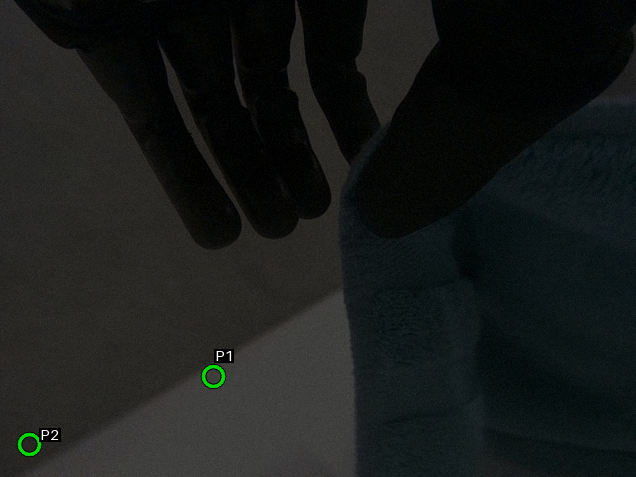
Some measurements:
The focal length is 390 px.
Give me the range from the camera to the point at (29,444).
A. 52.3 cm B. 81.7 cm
A.

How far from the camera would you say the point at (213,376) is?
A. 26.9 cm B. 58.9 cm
B.

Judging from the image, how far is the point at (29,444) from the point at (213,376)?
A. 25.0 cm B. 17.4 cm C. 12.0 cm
A.

